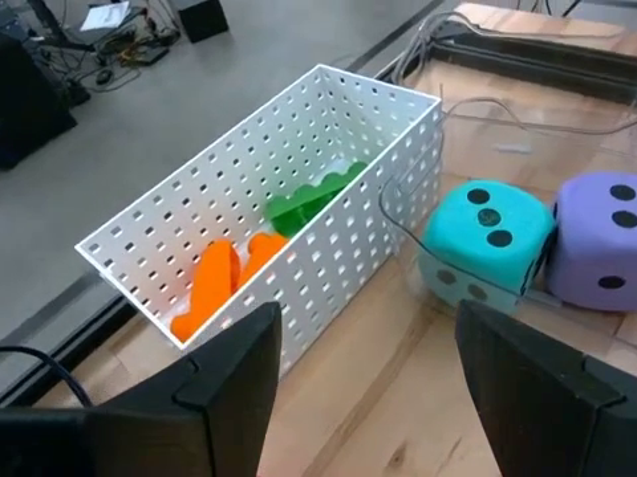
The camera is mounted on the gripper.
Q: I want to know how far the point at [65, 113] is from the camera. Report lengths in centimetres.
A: ~238.7 cm
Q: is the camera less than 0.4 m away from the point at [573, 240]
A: Yes
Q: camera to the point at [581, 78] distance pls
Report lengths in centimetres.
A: ~50.8 cm
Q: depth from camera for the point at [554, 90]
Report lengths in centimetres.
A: ~53.0 cm
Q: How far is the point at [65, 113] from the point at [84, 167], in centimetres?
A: ~44.8 cm
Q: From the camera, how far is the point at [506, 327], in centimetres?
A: ~8.5 cm
